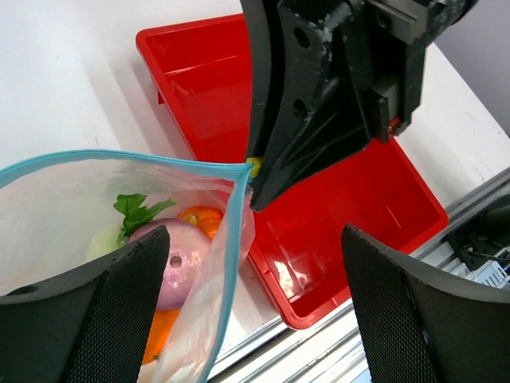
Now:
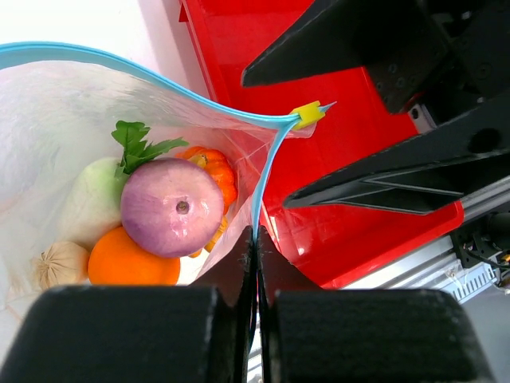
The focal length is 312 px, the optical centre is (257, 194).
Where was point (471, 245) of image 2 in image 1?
[470, 246]
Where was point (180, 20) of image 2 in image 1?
[159, 102]
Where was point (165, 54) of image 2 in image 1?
[151, 132]
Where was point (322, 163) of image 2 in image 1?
[305, 196]
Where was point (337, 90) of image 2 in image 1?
hidden
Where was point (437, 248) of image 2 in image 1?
[440, 255]
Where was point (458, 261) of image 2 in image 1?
[463, 264]
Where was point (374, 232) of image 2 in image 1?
hidden
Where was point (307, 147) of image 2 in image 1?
hidden
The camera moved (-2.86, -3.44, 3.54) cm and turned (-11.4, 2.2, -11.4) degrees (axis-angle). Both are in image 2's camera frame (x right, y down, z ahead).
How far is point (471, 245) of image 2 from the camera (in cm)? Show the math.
Same point in image 1: (470, 246)
Lens distortion: small
Without the rotation = (470, 246) rotated by (11.4, -2.2, 11.4) degrees = (440, 221)
Shift in x = 440 - 471 = -31 px
Pixels from centre = 440 - 257 = 183 px
Depth = (focal length · move right - pixels from centre · move ahead) / shift = (312 · (-2.86) - 183 · 3.54) / (-31) = (-892.32 - 647.82) / (-31) = -1540.14 / (-31) = 49.7 cm
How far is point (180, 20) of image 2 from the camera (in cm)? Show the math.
Same point in image 1: (159, 102)
Lens distortion: small
Without the rotation = (159, 102) rotated by (11.4, -2.2, 11.4) degrees = (165, 6)
Shift in x = 165 - 180 = -15 px
Pixels from centre = 165 - 257 = -92 px
Depth = (focal length · move right - pixels from centre · move ahead) / shift = (312 · (-2.86) - (-92) · 3.54) / (-15) = (-892.32 - (-325.68)) / (-15) = -566.64 / (-15) = 37.8 cm
